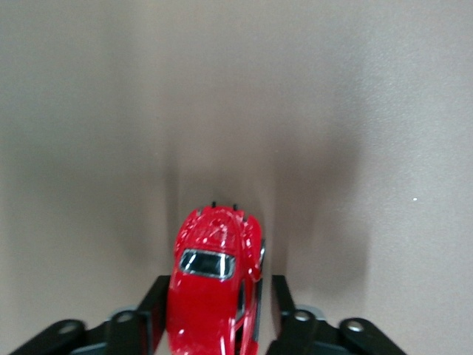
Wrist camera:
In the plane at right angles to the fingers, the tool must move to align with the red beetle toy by 0.0 cm left and 2.4 cm up.
